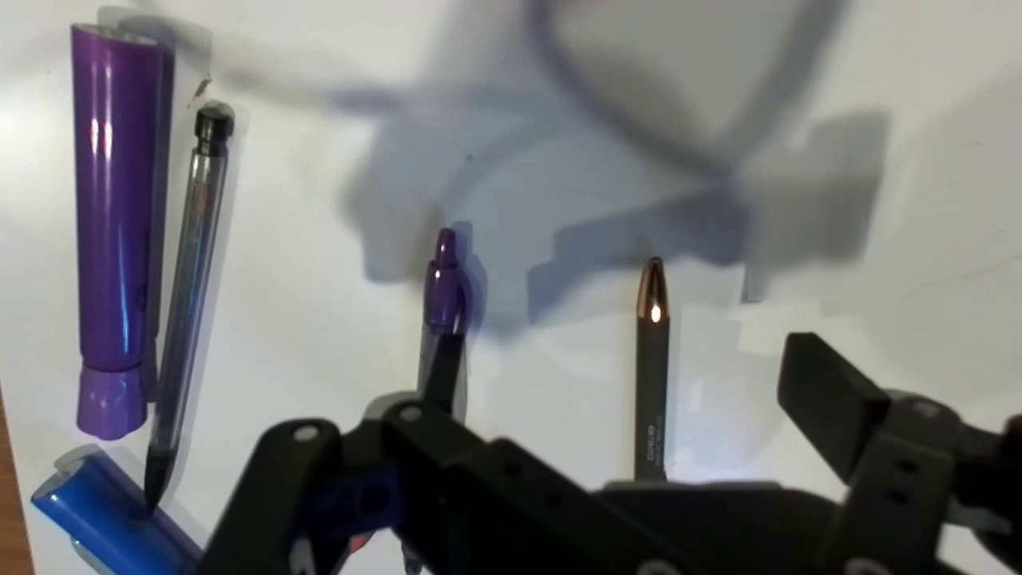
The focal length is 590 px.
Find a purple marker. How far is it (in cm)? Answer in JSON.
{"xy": [119, 208], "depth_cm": 15.9}
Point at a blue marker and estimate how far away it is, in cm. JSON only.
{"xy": [112, 511], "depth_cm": 20.3}
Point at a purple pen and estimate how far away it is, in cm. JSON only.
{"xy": [444, 295], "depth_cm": 18.6}
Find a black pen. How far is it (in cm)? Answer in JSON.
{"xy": [653, 375], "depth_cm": 20.8}
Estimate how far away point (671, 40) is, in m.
0.169
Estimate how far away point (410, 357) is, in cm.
20.2
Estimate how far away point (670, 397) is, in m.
0.218
